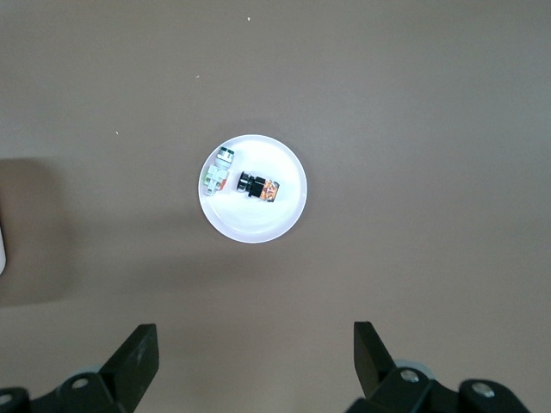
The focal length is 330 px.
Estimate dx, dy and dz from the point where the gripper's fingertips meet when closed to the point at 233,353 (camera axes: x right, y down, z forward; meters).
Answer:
(-0.070, 0.209, 0.450)

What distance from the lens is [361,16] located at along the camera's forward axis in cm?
55.6

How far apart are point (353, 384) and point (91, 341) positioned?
19.39 inches

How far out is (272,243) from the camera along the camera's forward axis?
0.59 metres

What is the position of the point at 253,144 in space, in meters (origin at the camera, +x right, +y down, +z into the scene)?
(-0.041, -0.109, 0.569)

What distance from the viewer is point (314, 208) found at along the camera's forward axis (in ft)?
1.94

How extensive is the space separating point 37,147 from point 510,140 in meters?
0.82

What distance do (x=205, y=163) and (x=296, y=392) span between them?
457mm

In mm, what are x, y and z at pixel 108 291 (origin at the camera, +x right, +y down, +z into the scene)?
(-303, 150, 594)

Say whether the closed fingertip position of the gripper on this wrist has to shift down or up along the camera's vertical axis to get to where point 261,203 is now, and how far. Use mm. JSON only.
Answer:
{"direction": "up", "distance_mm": 67}

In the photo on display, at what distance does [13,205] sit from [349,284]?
23.88 inches

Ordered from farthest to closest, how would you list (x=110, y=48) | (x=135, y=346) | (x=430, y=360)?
(x=430, y=360) → (x=110, y=48) → (x=135, y=346)

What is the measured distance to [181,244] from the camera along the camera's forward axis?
58.9cm

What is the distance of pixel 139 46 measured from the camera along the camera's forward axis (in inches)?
21.67

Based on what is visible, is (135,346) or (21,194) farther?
(21,194)

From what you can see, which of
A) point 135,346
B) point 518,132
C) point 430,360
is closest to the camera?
point 135,346

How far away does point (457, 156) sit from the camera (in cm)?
58.7

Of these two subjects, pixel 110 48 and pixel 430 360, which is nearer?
pixel 110 48

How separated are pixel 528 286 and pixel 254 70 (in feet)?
2.09

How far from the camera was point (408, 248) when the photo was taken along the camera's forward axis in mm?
603

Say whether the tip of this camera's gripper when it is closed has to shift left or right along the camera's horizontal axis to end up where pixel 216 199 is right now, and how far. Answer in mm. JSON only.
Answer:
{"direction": "left", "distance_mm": 95}

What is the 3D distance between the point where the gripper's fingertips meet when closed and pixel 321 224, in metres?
0.44

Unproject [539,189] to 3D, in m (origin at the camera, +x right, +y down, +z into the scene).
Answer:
(0.475, -0.033, 0.598)

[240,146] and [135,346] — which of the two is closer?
[135,346]

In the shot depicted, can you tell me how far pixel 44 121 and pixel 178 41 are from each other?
26.5cm

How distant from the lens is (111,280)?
59.2 centimetres

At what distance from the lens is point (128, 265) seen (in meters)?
0.59
